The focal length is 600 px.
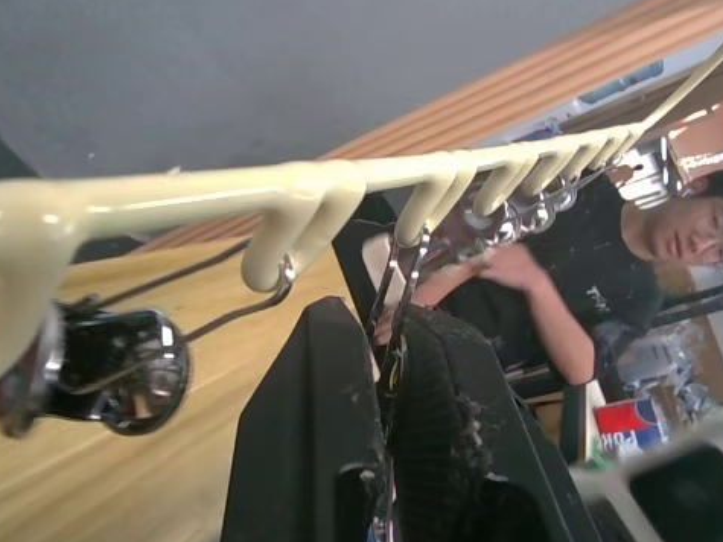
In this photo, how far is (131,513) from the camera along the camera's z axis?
0.334 m

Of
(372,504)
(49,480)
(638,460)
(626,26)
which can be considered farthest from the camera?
(626,26)

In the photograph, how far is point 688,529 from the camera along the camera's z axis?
16.2 centimetres

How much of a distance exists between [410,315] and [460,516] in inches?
1.19

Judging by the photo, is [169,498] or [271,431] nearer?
[271,431]

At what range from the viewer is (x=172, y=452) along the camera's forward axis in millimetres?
376

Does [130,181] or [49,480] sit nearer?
[130,181]

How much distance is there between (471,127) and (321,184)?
47.9cm

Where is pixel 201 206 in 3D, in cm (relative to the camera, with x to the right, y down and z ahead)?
(-1.9, -0.8, 7.0)

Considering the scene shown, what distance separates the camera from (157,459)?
0.365 meters

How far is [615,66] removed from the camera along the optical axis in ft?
1.515

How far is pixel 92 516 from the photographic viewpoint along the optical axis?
314 millimetres

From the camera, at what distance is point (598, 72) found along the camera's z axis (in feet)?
1.540

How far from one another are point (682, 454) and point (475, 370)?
126 mm

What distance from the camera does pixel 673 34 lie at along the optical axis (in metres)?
0.432

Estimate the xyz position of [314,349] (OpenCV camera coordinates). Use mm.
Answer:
(-6, 10, 76)

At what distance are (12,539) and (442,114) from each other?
0.443m

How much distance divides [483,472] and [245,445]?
2.6 cm

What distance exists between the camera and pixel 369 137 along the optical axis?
579 mm

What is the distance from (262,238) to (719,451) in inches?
5.57

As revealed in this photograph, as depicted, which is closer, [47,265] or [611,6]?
[47,265]

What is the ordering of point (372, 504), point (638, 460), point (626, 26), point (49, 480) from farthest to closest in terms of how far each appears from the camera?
point (626, 26) → point (49, 480) → point (638, 460) → point (372, 504)

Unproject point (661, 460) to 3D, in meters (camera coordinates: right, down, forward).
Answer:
(0.084, 0.054, 0.175)
